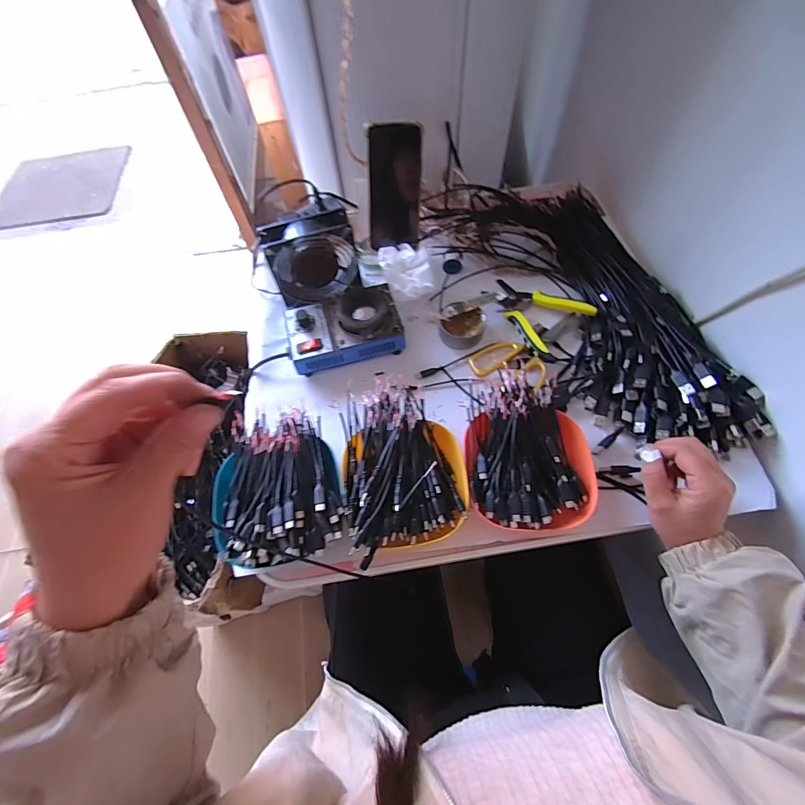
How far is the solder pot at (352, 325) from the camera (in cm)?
54.8
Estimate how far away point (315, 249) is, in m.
0.527
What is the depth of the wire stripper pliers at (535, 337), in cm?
56.8
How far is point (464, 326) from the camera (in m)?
0.549
